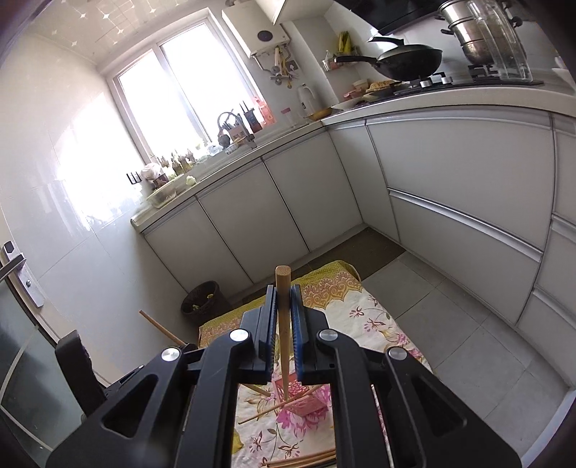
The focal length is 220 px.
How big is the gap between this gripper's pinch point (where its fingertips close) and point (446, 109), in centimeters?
60.3

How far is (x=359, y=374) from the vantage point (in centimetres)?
5.7

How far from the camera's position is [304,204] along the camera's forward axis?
125.2 cm

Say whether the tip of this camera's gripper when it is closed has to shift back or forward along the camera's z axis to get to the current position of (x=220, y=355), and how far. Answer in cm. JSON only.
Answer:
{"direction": "back", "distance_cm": 6.6}

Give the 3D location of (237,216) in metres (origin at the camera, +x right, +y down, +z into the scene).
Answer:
(-0.257, -0.118, 1.185)

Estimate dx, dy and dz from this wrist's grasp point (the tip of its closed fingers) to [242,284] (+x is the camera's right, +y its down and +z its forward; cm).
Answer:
(-26.2, 25.7, 121.9)

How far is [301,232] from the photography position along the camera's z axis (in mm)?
1312

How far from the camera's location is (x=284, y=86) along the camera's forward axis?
1.431 m

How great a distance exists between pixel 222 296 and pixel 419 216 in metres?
1.030

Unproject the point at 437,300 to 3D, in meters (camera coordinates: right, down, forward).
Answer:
(0.653, 0.266, 0.753)

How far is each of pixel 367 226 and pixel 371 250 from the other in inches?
9.79

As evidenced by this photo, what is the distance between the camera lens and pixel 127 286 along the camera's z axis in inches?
30.44

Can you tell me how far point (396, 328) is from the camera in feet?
1.553

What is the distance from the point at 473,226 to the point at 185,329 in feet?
4.370

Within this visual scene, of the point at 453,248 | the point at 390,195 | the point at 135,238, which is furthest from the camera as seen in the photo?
the point at 135,238

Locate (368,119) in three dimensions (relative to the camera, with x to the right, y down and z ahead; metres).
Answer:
(0.330, -0.462, 0.733)

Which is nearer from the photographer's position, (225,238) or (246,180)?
(246,180)

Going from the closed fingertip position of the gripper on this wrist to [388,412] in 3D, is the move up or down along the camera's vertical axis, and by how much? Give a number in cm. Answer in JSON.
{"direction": "down", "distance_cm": 1.9}

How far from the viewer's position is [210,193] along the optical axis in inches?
43.58

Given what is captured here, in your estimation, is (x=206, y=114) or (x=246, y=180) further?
(x=206, y=114)

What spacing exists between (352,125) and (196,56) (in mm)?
1530

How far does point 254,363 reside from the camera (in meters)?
0.067

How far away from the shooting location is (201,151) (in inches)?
61.53

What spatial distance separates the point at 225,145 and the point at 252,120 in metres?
0.281

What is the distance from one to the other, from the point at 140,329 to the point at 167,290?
37.9 cm

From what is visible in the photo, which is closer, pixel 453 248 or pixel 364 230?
pixel 453 248

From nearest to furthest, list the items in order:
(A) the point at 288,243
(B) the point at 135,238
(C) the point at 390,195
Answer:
(C) the point at 390,195 → (B) the point at 135,238 → (A) the point at 288,243
